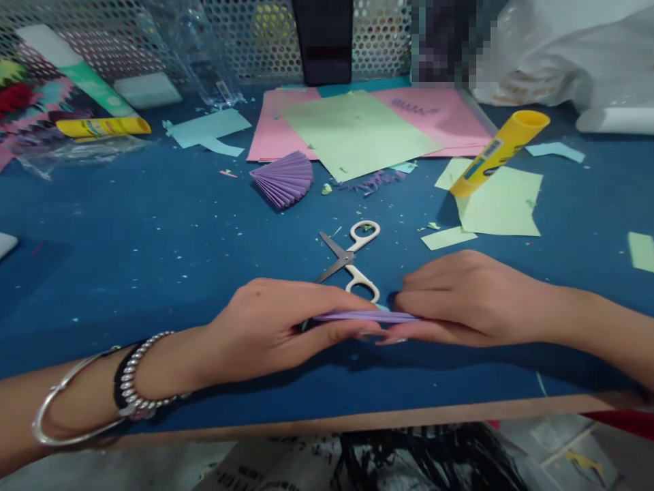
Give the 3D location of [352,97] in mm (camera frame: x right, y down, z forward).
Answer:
(41, -304, 327)

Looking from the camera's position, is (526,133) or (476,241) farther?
(476,241)

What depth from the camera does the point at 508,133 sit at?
15.0 cm

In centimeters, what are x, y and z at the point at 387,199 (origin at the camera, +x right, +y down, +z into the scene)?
(6.9, -6.9, 23.5)

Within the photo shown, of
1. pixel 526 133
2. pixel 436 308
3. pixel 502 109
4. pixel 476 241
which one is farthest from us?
pixel 502 109

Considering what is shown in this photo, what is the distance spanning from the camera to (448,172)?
24.6cm

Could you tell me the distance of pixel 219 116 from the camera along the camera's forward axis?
0.332 m

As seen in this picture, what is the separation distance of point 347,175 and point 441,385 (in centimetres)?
27.3

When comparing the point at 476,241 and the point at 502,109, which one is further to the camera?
the point at 502,109

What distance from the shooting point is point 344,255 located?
203mm

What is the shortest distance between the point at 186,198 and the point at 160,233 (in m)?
0.059

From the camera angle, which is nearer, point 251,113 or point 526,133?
point 526,133

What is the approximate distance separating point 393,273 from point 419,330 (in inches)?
3.15

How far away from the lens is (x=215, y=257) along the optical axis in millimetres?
214

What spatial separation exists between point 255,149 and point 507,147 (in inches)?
10.82

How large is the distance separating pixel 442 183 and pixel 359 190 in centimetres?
9.7

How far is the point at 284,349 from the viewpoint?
0.118 metres

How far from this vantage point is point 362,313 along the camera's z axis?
0.397 feet

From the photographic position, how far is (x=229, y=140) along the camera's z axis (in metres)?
0.301

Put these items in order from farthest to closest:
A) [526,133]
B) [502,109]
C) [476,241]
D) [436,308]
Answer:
1. [502,109]
2. [476,241]
3. [526,133]
4. [436,308]

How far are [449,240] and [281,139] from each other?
0.889 ft

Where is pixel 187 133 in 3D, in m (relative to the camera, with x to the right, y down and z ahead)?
(-0.195, -0.209, 0.314)

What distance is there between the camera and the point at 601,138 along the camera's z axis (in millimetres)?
258
